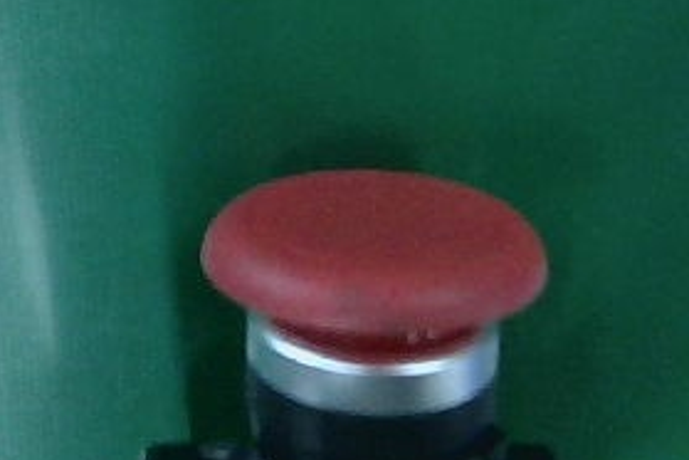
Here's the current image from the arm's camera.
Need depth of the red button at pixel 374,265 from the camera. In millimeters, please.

Roughly 132 mm.

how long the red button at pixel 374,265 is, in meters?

Maybe 0.041 m.

